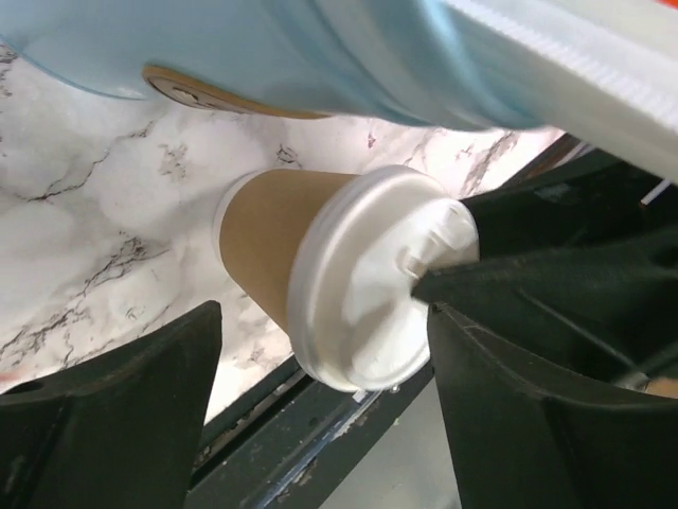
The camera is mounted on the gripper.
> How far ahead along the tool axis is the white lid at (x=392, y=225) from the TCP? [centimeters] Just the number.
1.8
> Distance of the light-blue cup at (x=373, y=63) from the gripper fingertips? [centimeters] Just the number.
10.8
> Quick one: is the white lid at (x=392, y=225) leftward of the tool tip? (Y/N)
N
